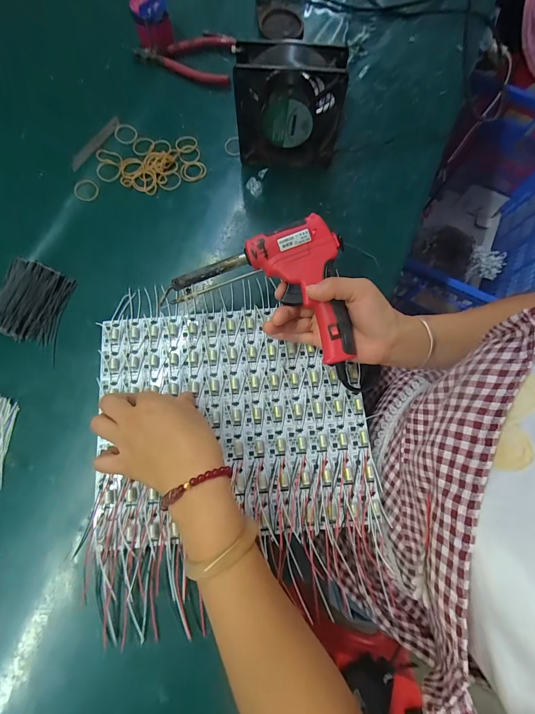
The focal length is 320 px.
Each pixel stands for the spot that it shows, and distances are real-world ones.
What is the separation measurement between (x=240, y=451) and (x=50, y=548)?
0.21 m

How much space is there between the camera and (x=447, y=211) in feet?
3.82

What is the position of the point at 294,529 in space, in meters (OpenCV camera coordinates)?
(0.026, 0.169, 0.310)

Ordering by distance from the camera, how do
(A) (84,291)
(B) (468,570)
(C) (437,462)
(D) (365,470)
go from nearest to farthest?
(B) (468,570) → (C) (437,462) → (D) (365,470) → (A) (84,291)

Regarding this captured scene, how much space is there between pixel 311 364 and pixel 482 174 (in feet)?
3.55

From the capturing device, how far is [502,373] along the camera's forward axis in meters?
0.22

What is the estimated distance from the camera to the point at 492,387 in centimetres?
22.0

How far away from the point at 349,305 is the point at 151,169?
0.33m

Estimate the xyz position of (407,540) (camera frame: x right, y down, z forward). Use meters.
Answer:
(0.133, 0.174, 0.301)

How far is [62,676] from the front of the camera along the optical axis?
0.962ft

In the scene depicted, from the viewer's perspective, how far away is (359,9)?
0.48m

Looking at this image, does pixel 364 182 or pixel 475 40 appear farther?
pixel 475 40

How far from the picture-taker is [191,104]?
45.3cm

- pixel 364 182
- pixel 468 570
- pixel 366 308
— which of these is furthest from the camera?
pixel 364 182

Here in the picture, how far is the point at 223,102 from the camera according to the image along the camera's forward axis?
44.6 centimetres

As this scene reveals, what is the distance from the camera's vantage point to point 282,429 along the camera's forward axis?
34.4 cm

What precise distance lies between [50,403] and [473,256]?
3.756 feet

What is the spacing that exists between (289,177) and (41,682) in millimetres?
605

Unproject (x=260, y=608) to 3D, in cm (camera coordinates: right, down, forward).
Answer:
(-0.5, 18.5, 23.3)

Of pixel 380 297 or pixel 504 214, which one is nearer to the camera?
pixel 380 297

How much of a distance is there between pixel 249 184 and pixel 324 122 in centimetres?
11.9

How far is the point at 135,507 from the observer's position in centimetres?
32.3

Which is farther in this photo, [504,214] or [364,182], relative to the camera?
[504,214]
